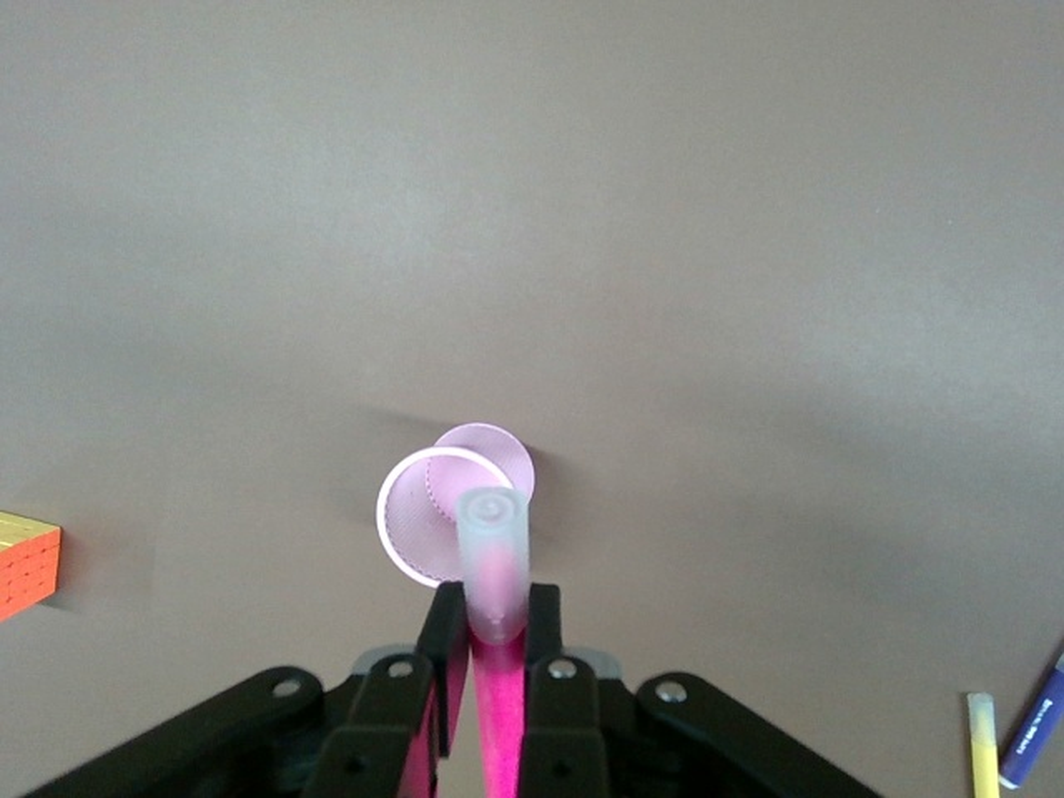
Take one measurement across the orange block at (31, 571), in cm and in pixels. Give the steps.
True span ~ 6.9 cm
Edge pixels: (31, 519), (31, 605)
Span in pixels = 605 - 519 = 86 px
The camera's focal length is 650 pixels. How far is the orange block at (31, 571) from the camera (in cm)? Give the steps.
Distance from the camera = focal length * true span / span in pixels = 650 * 6.9 / 86 = 52.2 cm
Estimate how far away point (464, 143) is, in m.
0.448
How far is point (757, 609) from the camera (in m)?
0.477
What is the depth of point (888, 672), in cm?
47.4
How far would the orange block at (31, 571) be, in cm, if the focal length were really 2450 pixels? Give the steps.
Distance from the camera = focal length * true span / span in pixels = 2450 * 6.9 / 86 = 196.6 cm
